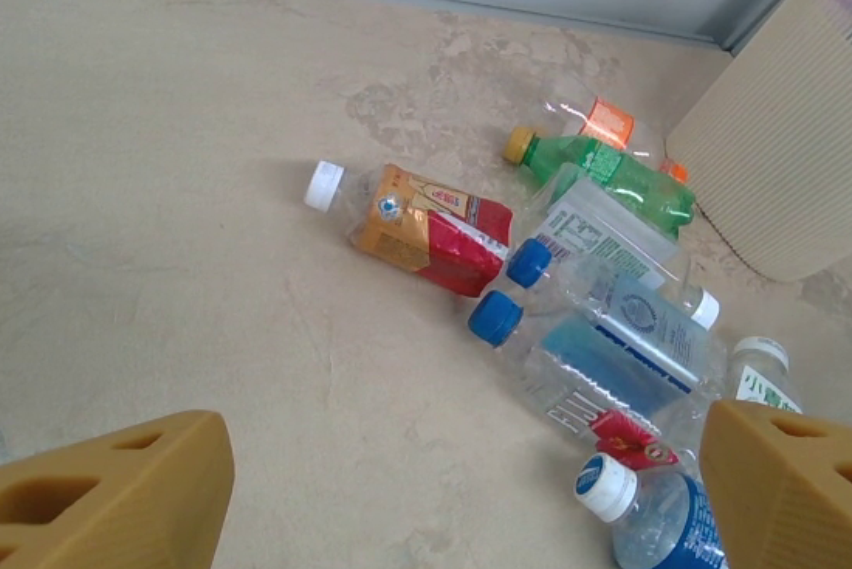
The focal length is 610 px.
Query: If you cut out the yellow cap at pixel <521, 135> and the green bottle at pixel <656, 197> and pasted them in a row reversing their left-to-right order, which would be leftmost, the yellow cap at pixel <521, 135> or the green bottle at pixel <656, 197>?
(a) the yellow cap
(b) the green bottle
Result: b
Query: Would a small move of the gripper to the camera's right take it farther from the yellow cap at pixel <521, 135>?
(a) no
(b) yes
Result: a
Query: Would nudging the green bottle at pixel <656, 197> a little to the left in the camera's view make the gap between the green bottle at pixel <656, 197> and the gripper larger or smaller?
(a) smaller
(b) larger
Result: a
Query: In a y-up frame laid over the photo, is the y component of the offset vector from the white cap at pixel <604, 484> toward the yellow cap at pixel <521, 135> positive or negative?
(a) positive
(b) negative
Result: a
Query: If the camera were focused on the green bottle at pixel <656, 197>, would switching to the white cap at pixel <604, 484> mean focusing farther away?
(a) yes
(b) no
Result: b
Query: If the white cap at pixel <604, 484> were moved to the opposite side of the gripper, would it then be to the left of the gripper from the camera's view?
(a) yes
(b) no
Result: a
